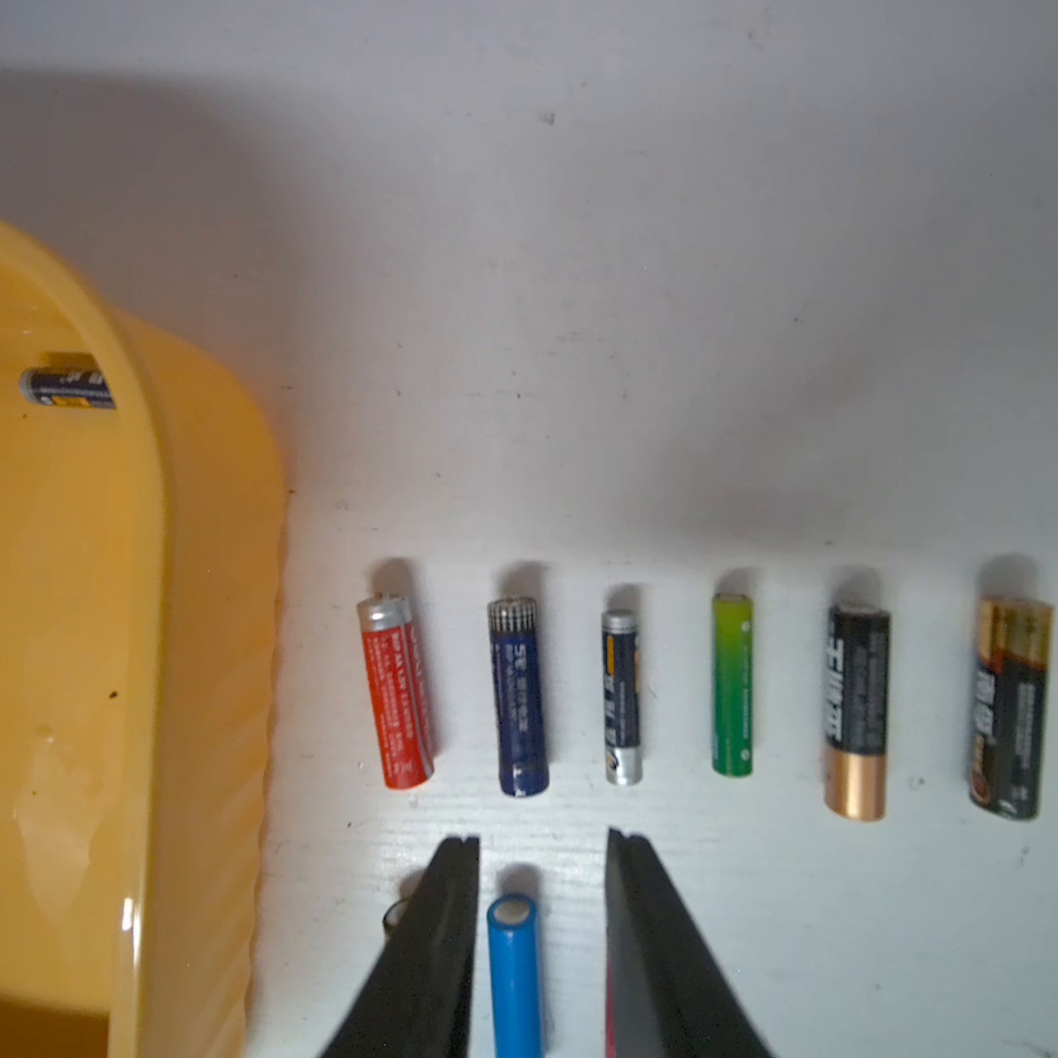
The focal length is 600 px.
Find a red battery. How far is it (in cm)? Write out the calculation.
Pixel: (384, 614)
Opposite edges: (383, 594), (413, 786)
Size in pixels = sqrt((413 - 383)^2 + (786 - 594)^2) = 194 px
True size: about 4.7 cm
Depth = focal length * true size / size in pixels = 600 * 4.7 / 194 = 14.5 cm
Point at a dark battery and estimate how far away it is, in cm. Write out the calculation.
Pixel: (1015, 622)
Opposite edges: (1003, 816), (1016, 599)
Size in pixels = sqrt((1016 - 1003)^2 + (816 - 599)^2) = 217 px
True size: about 4.9 cm
Depth = focal length * true size / size in pixels = 600 * 4.9 / 217 = 13.5 cm
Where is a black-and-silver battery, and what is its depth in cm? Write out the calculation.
Pixel: (619, 626)
Opposite edges: (619, 609), (623, 784)
Size in pixels = sqrt((623 - 619)^2 + (784 - 609)^2) = 175 px
True size: about 4.3 cm
Depth = focal length * true size / size in pixels = 600 * 4.3 / 175 = 14.7 cm
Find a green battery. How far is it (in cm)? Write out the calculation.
Pixel: (732, 607)
Opposite edges: (732, 594), (732, 776)
Size in pixels = 776 - 594 = 182 px
True size: about 4.3 cm
Depth = focal length * true size / size in pixels = 600 * 4.3 / 182 = 14.2 cm
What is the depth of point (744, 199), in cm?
15.1
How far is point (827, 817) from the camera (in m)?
0.158
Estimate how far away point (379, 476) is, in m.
0.164
